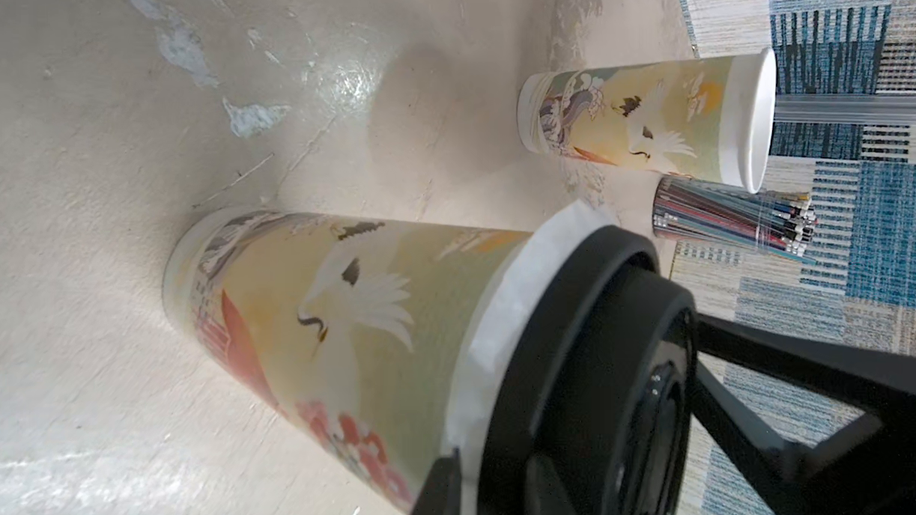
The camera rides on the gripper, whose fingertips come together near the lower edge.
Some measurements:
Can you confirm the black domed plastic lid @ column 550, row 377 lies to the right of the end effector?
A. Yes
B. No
A
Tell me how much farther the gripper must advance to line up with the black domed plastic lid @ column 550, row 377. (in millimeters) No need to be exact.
6 mm
